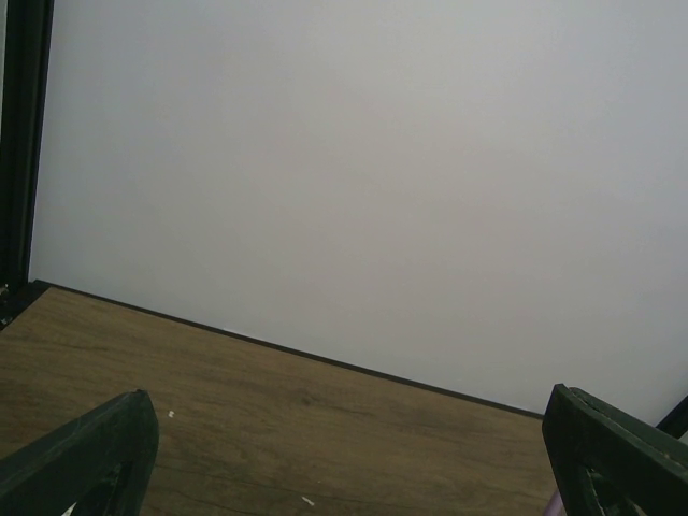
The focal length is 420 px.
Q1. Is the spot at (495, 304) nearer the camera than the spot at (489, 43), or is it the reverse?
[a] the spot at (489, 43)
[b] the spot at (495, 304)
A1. a

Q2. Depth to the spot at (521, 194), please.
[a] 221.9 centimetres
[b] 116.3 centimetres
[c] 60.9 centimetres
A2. c

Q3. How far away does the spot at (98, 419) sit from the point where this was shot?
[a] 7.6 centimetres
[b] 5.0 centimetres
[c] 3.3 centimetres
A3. a

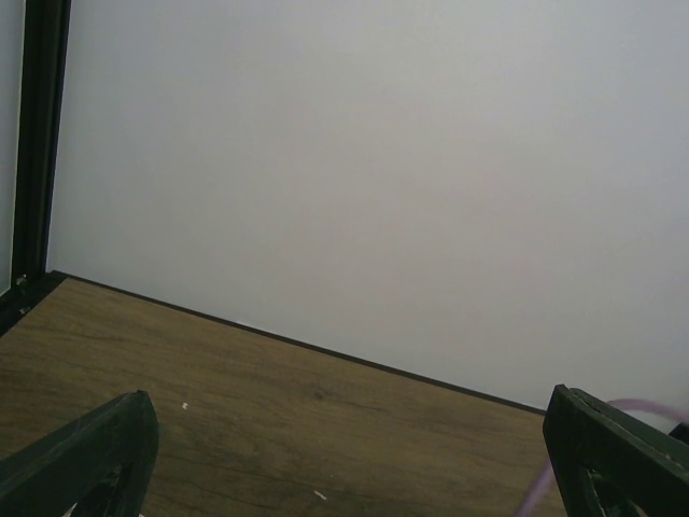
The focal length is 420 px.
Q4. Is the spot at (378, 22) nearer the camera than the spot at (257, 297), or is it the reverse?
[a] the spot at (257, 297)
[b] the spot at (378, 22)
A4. b

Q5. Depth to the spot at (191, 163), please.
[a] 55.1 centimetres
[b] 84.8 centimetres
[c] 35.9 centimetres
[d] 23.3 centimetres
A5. a

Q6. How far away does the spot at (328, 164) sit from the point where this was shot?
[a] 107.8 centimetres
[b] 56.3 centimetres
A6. b

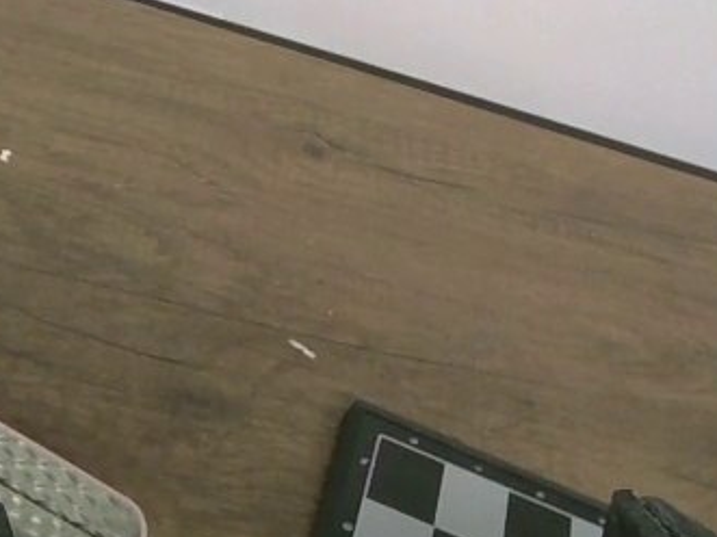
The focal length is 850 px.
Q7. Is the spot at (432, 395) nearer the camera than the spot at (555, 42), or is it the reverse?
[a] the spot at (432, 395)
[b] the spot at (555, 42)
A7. a

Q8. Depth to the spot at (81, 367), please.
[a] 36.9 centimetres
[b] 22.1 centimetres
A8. a

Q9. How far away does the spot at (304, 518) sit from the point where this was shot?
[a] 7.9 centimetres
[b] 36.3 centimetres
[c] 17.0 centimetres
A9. b

